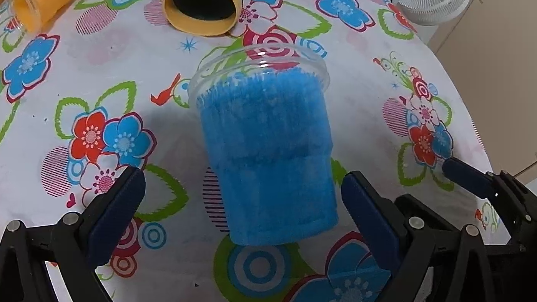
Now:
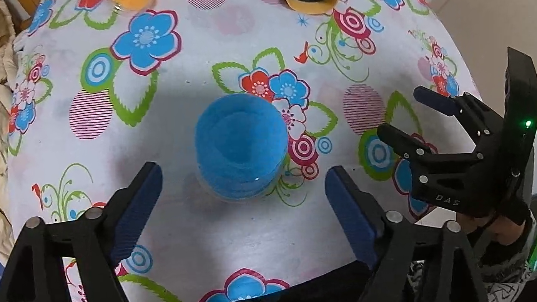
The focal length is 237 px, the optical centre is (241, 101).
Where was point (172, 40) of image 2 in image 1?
[43, 68]
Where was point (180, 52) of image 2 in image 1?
[43, 81]
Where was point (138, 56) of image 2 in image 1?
[15, 82]
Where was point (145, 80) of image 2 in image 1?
[9, 108]
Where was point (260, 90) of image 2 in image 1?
[91, 138]
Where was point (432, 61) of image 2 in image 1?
[410, 104]
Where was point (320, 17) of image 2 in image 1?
[218, 39]
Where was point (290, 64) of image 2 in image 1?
[140, 106]
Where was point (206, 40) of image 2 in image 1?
[67, 70]
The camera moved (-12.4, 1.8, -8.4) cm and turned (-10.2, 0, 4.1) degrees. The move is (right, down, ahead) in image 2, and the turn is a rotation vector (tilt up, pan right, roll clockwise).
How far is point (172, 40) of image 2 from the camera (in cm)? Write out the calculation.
Same point in image 1: (43, 68)
Lens distortion: too large to triangulate
Estimated depth ≈ 24.8 cm
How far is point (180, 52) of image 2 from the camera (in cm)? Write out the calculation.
Same point in image 1: (43, 81)
Lens distortion: too large to triangulate
Estimated depth ≈ 24.2 cm
